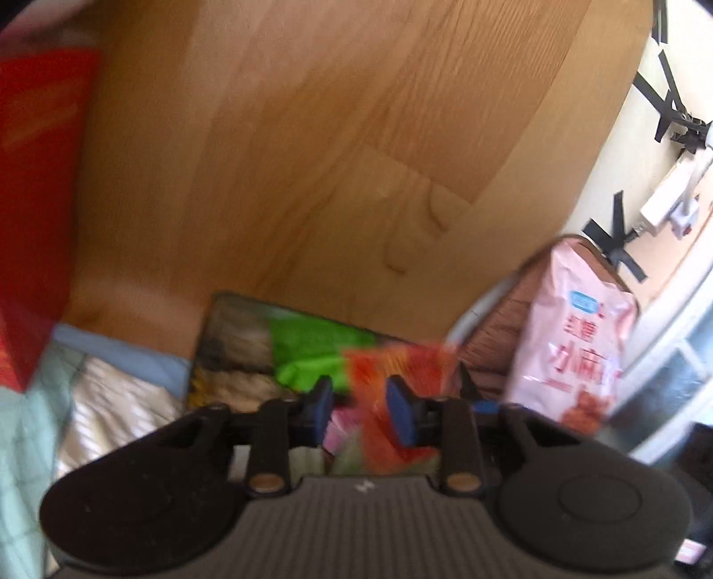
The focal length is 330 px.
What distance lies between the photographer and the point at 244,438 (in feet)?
0.29

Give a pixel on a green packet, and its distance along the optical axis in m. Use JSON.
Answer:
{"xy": [312, 356], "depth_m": 0.188}

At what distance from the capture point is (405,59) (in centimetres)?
14.8

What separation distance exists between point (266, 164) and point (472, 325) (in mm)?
250

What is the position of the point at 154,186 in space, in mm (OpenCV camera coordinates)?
(-131, -76, 168)

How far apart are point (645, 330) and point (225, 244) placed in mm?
656

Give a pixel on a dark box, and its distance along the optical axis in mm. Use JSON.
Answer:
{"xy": [249, 352], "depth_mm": 166}

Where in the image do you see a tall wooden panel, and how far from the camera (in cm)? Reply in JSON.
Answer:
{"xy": [335, 156], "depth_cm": 18.4}

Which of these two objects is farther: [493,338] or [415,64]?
[493,338]

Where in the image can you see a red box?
[36, 201]

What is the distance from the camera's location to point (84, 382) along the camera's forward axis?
0.15 metres

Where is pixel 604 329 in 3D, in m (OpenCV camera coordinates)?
(0.241, 0.022, 0.270)

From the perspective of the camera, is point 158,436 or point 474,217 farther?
point 474,217

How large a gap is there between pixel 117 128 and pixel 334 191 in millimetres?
148

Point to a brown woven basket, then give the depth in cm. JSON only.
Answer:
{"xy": [503, 329], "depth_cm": 32.1}

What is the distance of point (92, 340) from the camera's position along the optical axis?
0.18 m

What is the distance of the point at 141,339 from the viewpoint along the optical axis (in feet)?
0.69

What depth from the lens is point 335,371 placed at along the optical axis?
0.19 meters

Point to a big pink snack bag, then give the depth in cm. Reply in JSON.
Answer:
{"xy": [575, 342], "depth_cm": 26.0}

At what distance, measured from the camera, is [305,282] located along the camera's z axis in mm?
249

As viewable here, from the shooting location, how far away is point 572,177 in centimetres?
21.2

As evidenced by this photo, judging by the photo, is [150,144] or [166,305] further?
[166,305]

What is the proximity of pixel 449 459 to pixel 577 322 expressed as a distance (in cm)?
26.2
